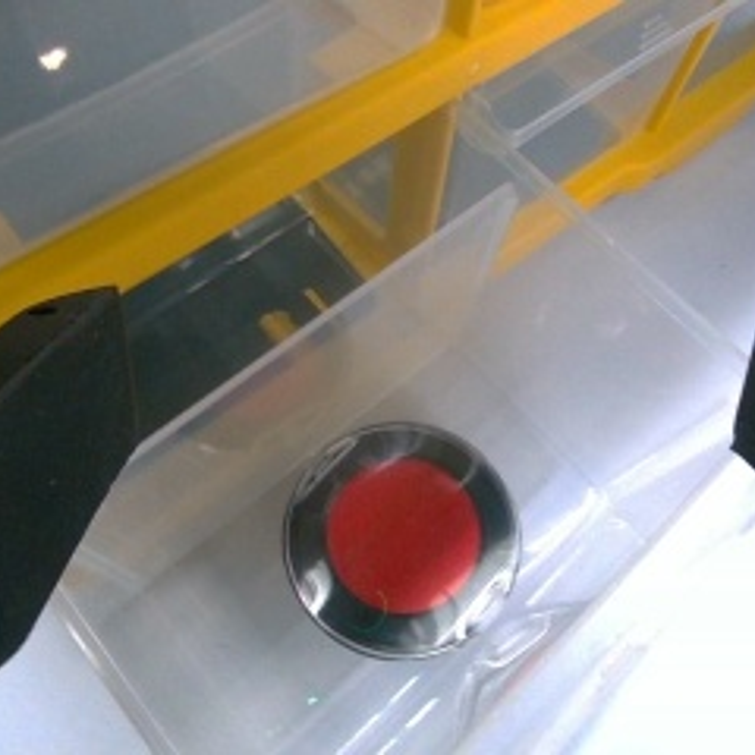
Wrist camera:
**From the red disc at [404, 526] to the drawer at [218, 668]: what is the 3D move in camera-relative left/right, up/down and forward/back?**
left: 5.2cm, down: 4.3cm and forward: 1.2cm

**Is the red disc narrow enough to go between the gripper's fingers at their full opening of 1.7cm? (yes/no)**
no

